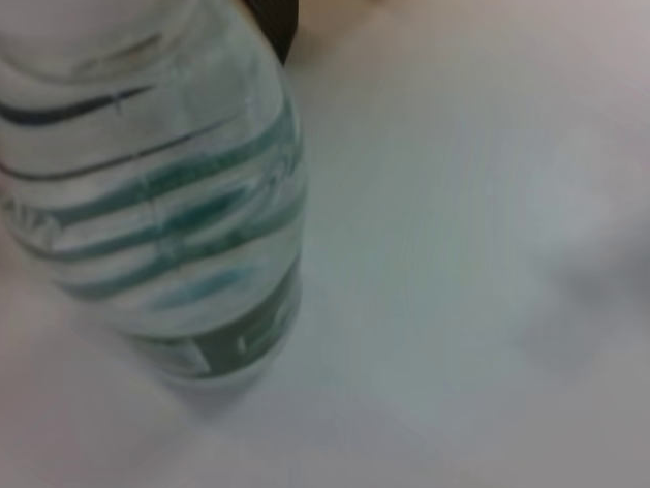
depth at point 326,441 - 21 cm.
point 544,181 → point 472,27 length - 8 cm.
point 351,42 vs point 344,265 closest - Point 344,265.
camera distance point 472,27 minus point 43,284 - 5 cm.
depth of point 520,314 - 23 cm.
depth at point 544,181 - 25 cm.
